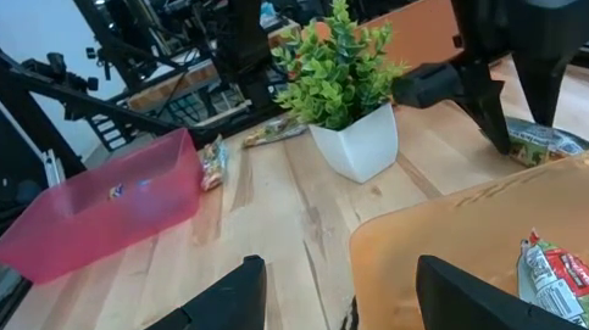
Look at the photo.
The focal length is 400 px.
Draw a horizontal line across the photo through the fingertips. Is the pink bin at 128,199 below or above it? above
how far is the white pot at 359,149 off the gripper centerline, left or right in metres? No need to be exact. 0.03 m to the right
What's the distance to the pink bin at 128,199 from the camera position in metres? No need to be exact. 0.47 m
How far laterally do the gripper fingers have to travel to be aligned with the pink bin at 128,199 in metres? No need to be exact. 0.23 m to the left
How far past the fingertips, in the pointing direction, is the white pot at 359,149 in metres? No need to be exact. 0.29 m
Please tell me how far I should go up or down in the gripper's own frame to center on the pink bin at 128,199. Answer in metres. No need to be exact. 0.10 m down
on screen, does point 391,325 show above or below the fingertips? below
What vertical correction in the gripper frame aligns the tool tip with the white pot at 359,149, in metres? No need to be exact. 0.03 m down
